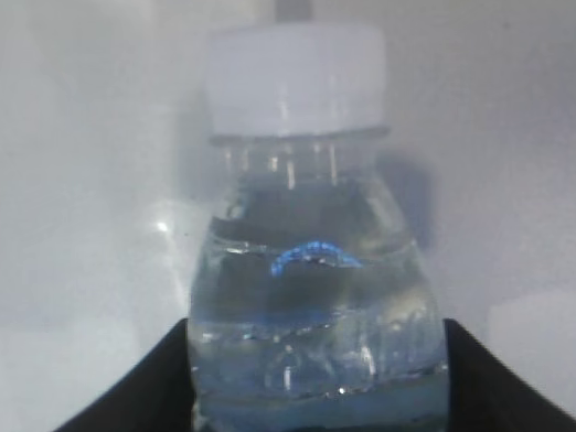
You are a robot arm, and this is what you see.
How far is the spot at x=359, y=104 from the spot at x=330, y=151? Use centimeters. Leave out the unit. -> 1.3
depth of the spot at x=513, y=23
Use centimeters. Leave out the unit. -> 11.7
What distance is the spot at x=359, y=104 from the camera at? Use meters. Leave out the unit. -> 0.123
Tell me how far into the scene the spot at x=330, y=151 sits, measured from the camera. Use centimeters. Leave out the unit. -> 12.7
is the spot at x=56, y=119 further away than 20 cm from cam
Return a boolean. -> False
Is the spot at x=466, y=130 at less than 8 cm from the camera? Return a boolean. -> False
